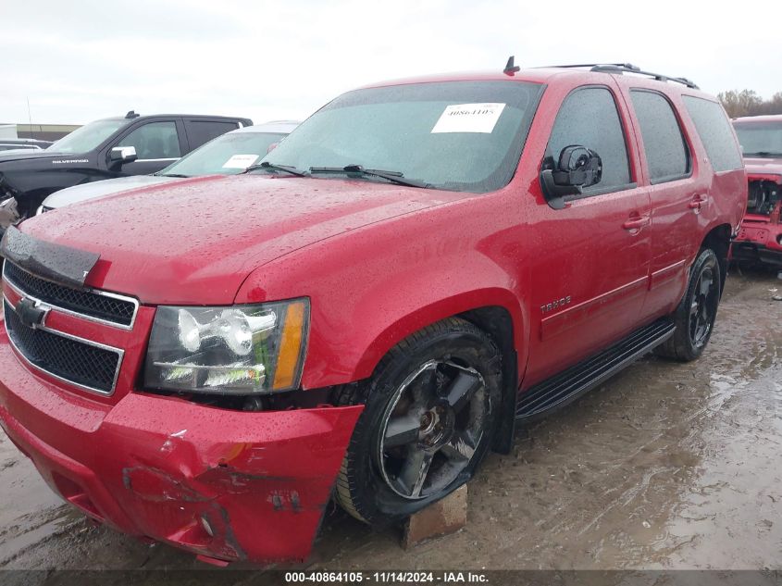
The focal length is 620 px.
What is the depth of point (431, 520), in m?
2.379
